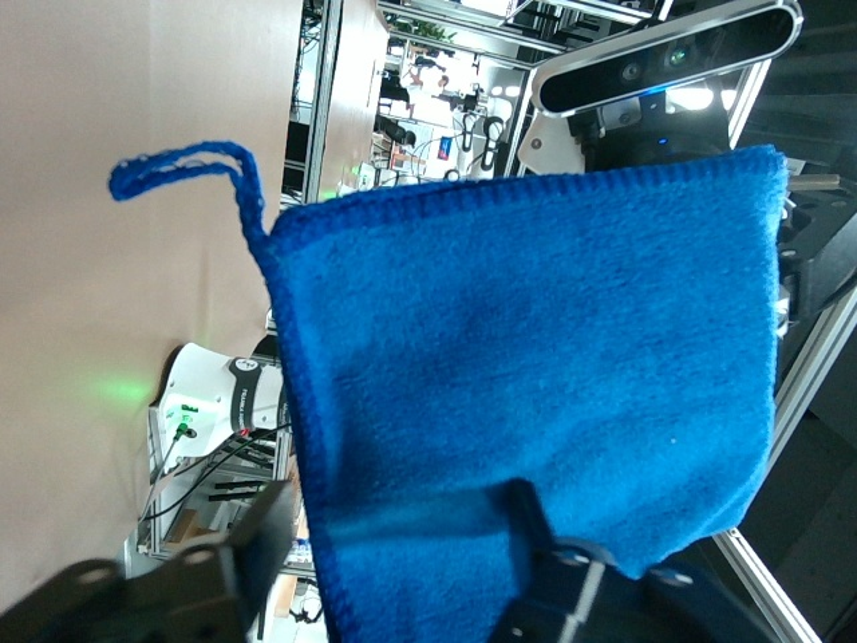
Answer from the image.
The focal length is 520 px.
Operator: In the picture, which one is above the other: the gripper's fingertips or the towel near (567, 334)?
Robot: the towel near (567, 334)
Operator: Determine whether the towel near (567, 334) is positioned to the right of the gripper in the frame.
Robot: yes
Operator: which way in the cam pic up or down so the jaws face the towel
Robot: up
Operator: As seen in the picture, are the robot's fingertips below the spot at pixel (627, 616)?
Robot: no
